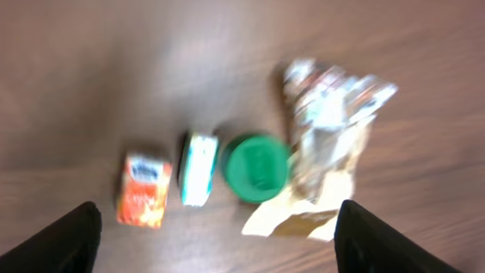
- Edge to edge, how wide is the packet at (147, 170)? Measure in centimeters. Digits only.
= 4.9
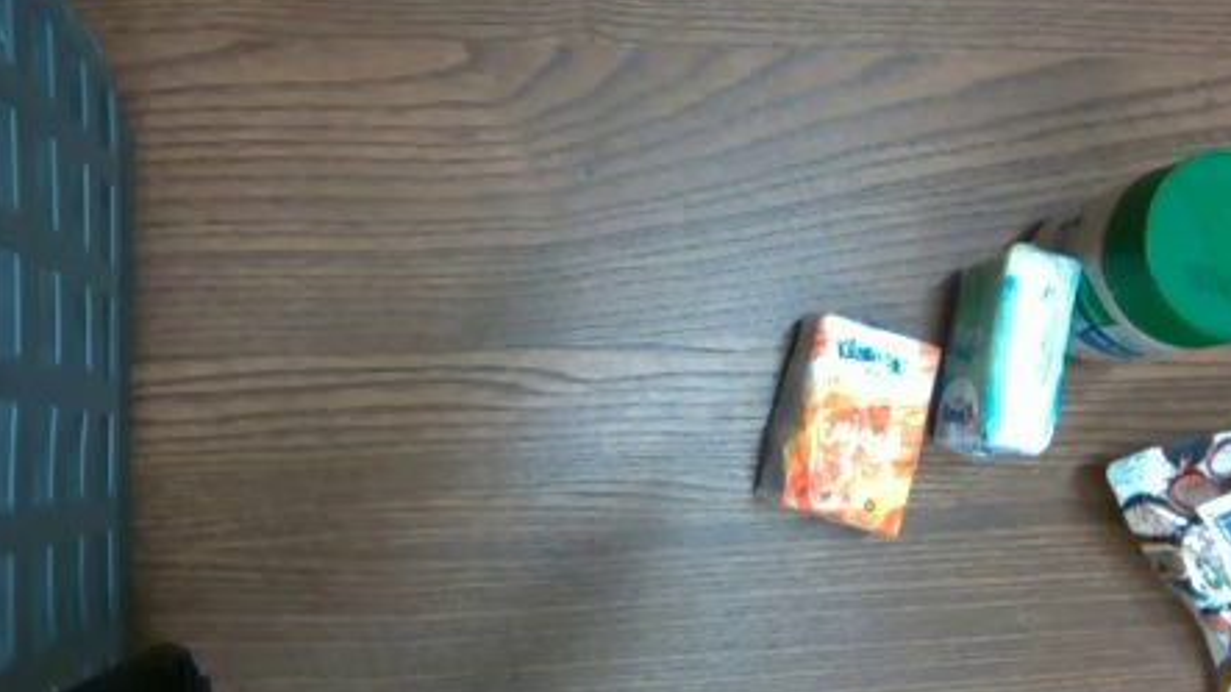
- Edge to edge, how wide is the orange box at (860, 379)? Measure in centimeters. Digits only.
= 5.5
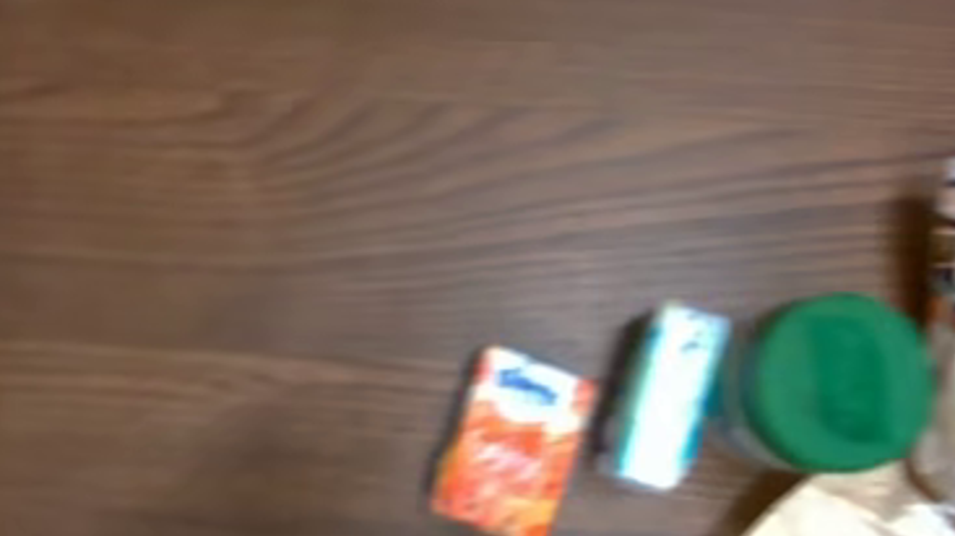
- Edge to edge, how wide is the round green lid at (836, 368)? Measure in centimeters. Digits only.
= 6.8
